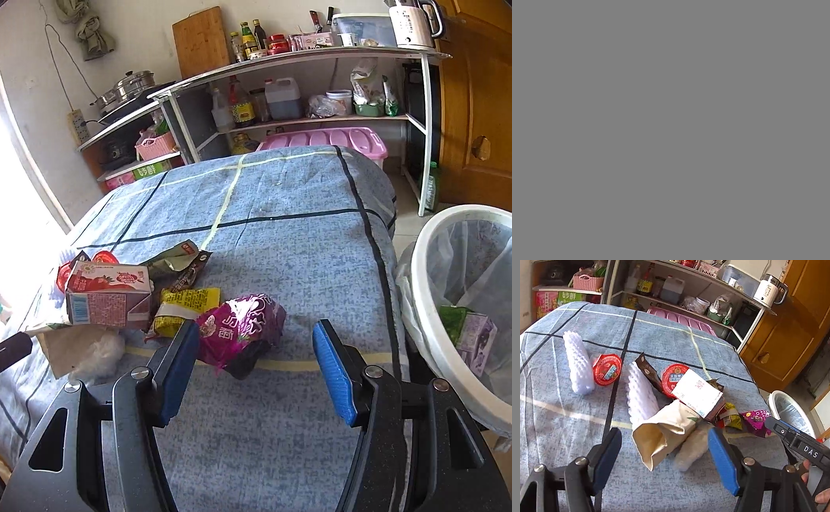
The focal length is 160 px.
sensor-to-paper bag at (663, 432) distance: 13.8 cm
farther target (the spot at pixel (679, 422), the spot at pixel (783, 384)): the spot at pixel (783, 384)
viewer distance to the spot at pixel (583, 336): 26.2 cm
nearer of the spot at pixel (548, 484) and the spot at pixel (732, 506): the spot at pixel (548, 484)
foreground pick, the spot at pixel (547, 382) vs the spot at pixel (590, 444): the spot at pixel (590, 444)
